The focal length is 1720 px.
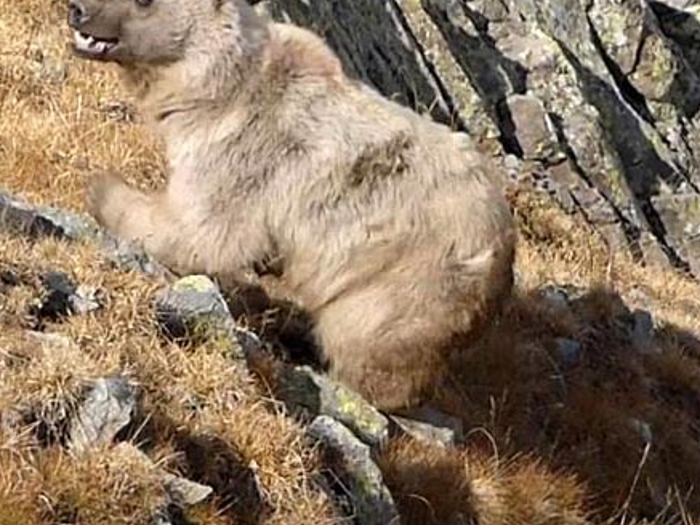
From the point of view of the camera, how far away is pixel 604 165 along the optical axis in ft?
63.3

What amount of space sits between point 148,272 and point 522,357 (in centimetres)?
381

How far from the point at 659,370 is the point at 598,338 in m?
0.54

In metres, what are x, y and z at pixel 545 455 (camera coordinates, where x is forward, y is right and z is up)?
(9.27, 1.05, -1.04)

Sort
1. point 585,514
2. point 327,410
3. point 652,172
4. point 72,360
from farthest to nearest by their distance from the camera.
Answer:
point 652,172
point 585,514
point 327,410
point 72,360

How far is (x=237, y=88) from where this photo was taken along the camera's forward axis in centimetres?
803

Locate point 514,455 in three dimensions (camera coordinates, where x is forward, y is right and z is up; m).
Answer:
(8.87, 0.85, -0.99)

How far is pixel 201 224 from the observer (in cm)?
778

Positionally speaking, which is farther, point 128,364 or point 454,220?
point 454,220

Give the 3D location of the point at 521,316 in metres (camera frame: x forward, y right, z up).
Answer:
(11.37, 1.13, -0.35)

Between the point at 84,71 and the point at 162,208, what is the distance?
445 centimetres

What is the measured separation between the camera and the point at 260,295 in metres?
8.21

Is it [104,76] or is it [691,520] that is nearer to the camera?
[691,520]

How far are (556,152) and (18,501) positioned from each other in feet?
46.1

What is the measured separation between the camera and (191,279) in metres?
7.22

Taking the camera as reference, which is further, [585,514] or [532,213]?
[532,213]

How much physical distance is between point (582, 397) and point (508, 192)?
587 centimetres

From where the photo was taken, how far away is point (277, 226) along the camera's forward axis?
25.9 ft

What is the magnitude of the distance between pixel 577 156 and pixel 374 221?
39.2 feet

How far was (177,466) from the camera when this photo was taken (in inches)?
237

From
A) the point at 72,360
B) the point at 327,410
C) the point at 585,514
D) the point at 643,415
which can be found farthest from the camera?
the point at 643,415

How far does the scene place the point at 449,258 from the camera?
788 cm

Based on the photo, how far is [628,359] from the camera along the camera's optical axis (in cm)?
1196
